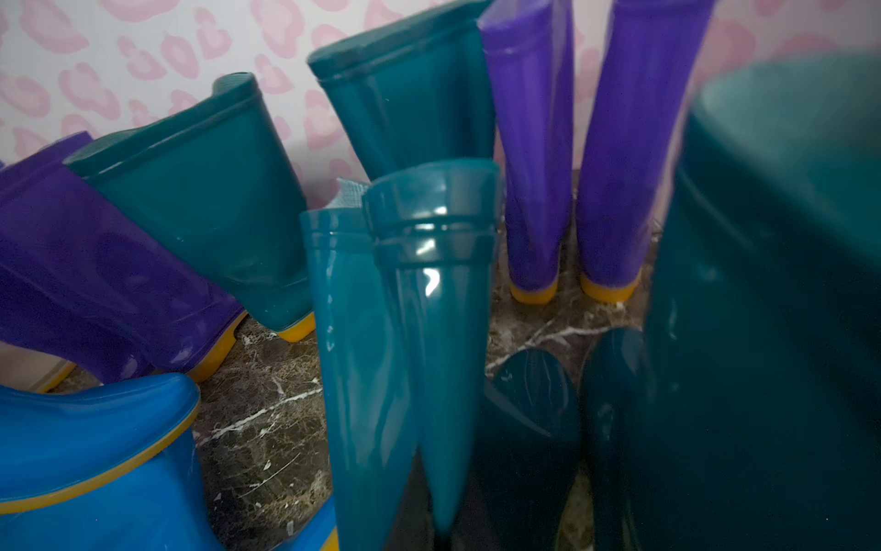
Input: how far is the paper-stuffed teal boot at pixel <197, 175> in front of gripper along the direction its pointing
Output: 220 mm
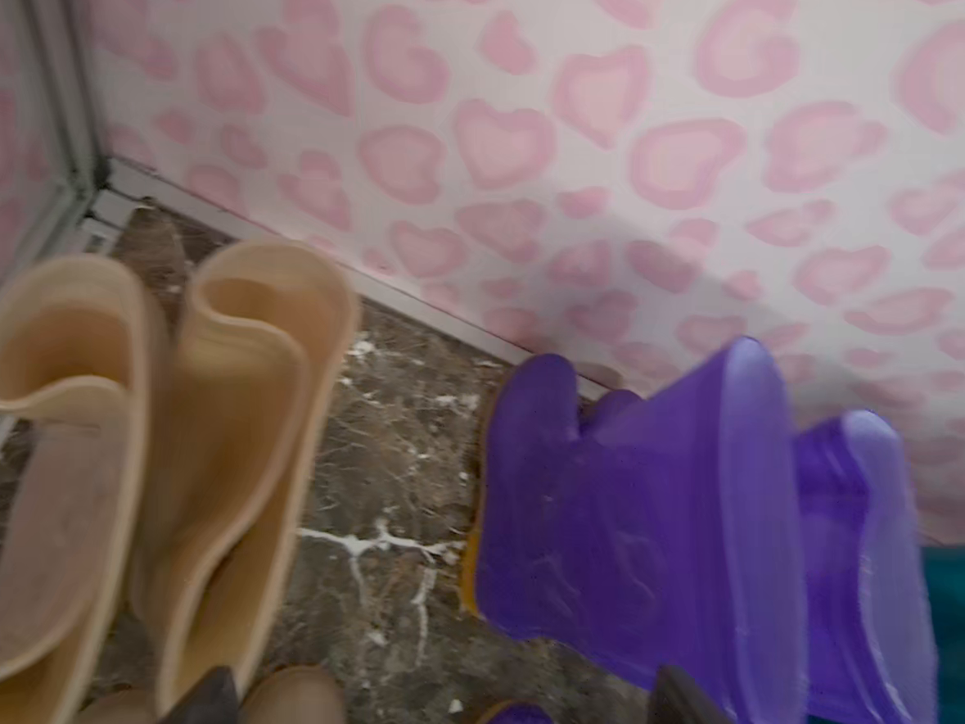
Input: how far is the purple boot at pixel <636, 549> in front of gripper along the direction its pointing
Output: 158 mm
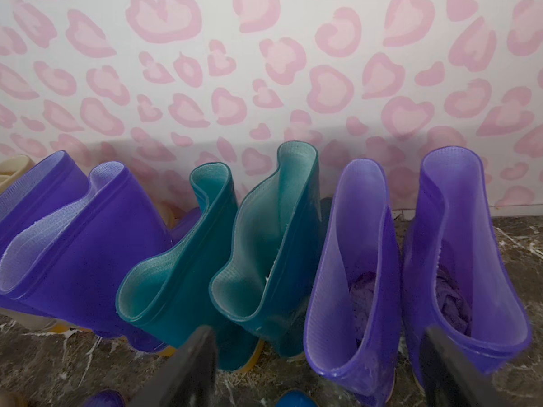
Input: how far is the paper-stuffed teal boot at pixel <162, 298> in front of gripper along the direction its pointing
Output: 110 mm
